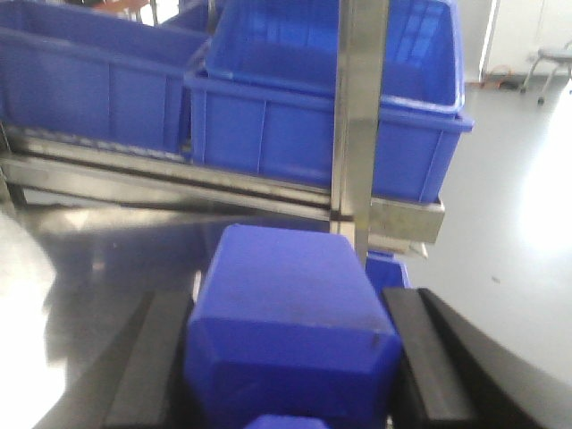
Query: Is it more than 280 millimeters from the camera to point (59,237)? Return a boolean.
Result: true
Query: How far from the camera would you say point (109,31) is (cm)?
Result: around 95.9 centimeters
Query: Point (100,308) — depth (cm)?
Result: around 51.9 centimeters
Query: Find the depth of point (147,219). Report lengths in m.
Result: around 0.712 meters
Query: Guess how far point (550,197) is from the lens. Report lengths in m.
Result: around 2.307 meters
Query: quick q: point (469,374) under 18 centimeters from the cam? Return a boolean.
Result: true
